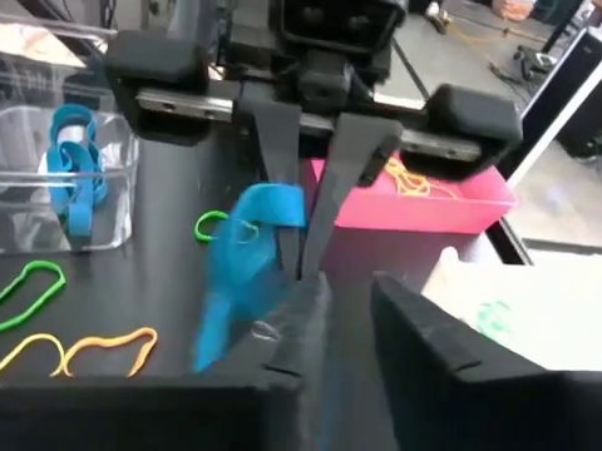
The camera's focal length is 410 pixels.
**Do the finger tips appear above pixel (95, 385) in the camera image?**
yes

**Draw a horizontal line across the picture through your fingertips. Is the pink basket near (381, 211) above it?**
yes

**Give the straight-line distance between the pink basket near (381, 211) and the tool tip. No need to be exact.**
0.39 meters

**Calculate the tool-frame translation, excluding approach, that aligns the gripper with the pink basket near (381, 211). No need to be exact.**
right by 0.07 meters, down by 0.10 meters

